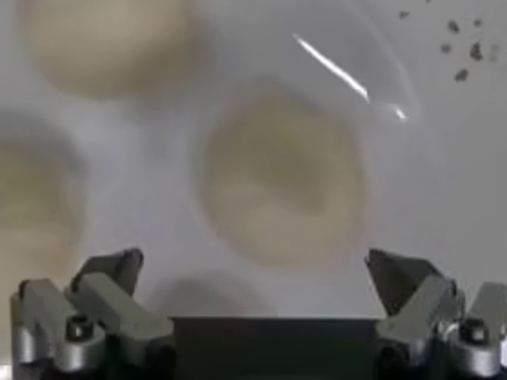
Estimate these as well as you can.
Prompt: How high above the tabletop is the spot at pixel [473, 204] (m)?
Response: 0.000 m.

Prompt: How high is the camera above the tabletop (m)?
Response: 0.300 m.

